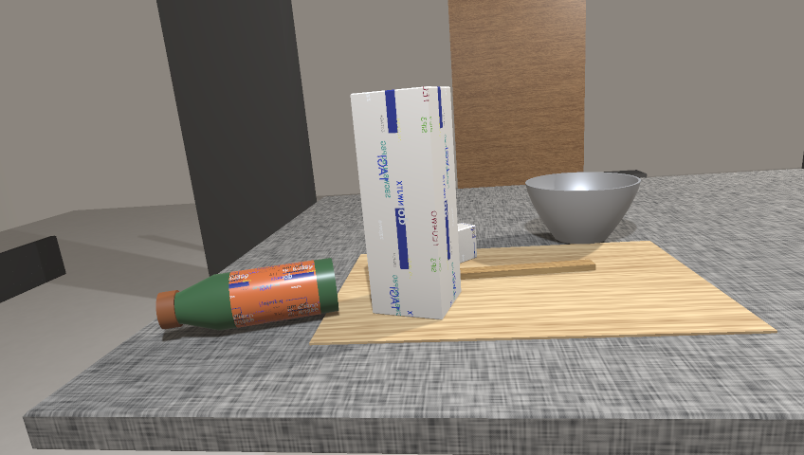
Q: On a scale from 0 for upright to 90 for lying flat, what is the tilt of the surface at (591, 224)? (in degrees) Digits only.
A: 29
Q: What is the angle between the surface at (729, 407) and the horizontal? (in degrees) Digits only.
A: 0
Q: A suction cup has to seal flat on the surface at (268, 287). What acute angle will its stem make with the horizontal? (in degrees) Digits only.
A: 34
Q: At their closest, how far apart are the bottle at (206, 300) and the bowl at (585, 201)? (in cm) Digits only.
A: 25
